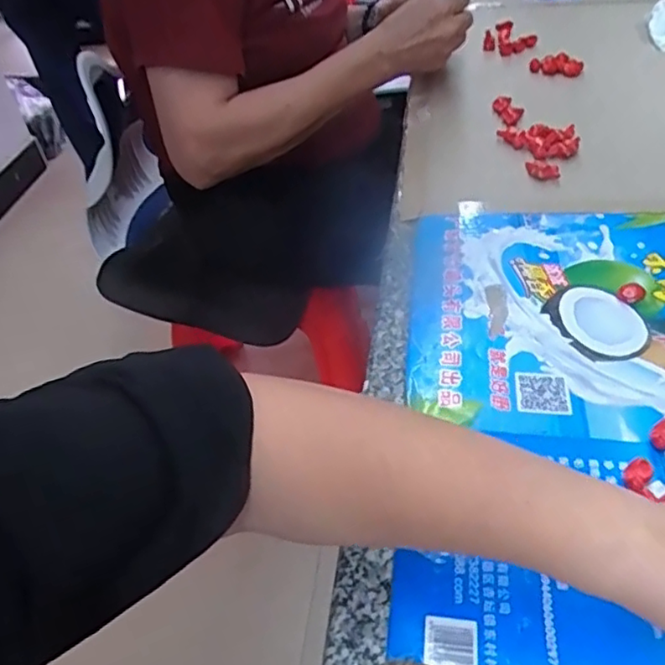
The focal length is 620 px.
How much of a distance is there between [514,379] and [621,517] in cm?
17.2

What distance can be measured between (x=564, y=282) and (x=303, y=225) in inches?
19.99

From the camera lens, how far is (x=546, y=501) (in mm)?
264

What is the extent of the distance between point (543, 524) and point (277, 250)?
74.1cm

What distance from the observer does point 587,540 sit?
259 mm

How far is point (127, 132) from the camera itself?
102.6 centimetres

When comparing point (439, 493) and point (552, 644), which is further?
point (552, 644)

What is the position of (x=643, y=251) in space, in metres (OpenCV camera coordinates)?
(0.264, -0.069, 0.520)

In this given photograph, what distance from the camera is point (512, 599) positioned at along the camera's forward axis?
32.5 centimetres

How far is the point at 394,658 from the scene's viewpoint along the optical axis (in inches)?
12.33

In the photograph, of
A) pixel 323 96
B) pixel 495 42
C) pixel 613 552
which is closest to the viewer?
pixel 613 552

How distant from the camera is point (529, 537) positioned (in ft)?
0.87

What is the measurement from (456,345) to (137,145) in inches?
33.72

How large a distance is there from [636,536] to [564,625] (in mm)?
85

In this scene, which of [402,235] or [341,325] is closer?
[402,235]

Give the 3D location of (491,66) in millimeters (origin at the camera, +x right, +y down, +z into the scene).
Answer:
(211, -351, 810)

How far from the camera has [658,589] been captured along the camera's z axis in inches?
10.17

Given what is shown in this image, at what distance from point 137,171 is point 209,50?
17.51 inches

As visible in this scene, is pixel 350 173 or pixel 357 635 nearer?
pixel 357 635

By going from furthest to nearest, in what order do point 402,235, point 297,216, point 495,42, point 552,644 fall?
point 297,216 → point 495,42 → point 402,235 → point 552,644

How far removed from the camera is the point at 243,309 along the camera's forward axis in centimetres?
99.2

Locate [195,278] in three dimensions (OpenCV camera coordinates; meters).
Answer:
(-0.222, -0.087, 1.003)

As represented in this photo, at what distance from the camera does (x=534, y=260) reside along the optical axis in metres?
0.52
